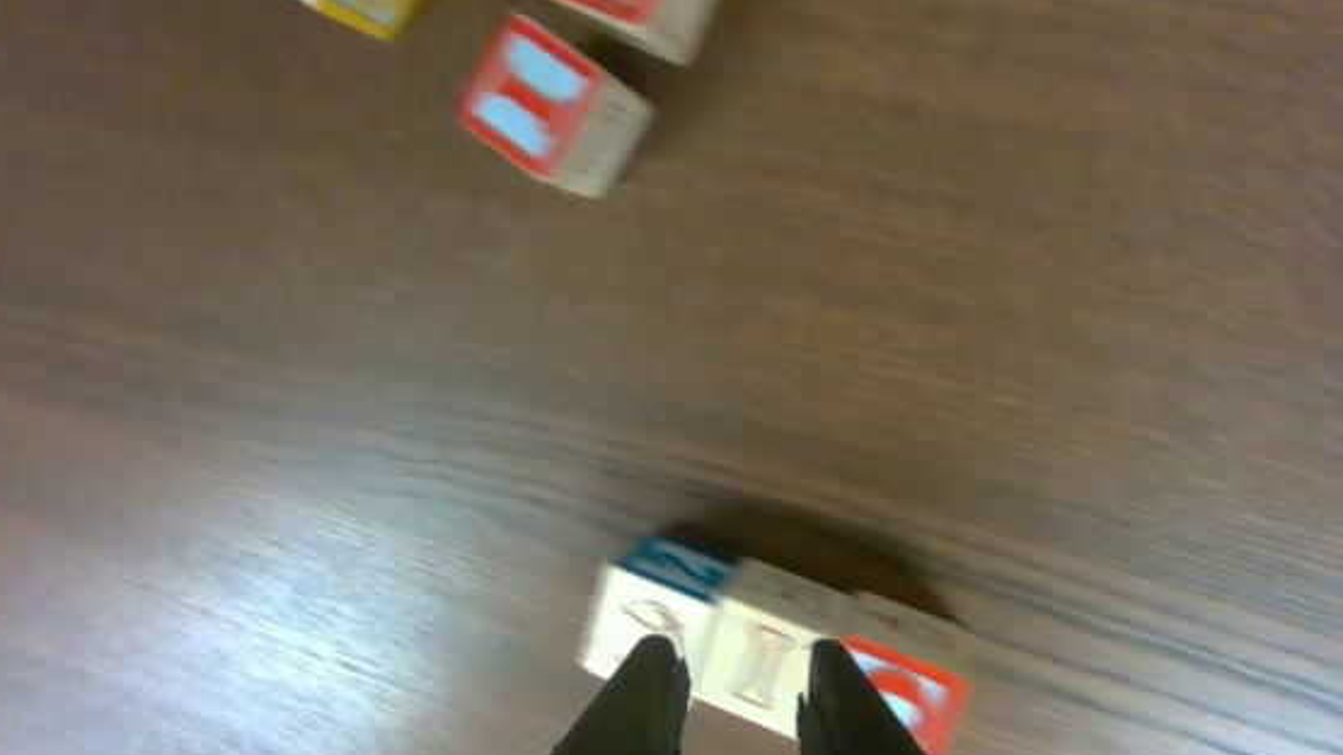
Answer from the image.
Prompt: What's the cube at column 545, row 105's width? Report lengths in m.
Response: about 0.043 meters

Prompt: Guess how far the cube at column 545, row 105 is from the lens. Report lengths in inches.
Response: about 7.5 inches

